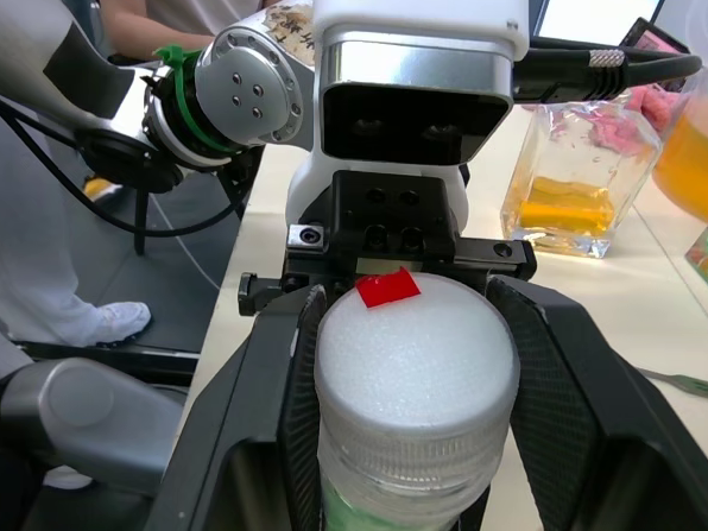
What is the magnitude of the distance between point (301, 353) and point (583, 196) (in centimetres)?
36.1

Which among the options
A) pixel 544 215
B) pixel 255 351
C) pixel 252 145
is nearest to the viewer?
pixel 255 351

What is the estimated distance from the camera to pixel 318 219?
15.2 cm

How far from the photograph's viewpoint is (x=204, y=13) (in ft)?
3.00

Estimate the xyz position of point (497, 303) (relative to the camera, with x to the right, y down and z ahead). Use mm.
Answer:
(30, 8, 96)

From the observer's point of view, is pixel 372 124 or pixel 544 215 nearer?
pixel 372 124

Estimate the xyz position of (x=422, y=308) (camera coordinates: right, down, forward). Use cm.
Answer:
(1.3, 0.8, 8.9)

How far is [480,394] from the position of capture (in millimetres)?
74

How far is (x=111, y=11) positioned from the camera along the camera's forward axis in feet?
2.76

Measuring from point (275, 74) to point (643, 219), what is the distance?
41.0 cm

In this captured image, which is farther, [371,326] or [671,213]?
[671,213]

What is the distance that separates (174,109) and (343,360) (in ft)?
0.71

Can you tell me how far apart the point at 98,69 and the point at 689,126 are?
537 millimetres

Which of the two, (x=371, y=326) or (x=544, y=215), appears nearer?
(x=371, y=326)

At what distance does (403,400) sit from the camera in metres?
0.07

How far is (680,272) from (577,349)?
0.42 meters

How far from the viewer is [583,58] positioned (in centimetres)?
10.1

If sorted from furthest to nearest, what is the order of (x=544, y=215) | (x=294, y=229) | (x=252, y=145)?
(x=544, y=215) > (x=252, y=145) > (x=294, y=229)

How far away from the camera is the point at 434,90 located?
0.280ft

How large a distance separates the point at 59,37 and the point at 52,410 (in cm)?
26.9

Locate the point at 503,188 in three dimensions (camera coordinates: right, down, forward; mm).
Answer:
(152, -79, 474)

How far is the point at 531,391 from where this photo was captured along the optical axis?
7.8cm

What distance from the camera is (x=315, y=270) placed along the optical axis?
0.418ft
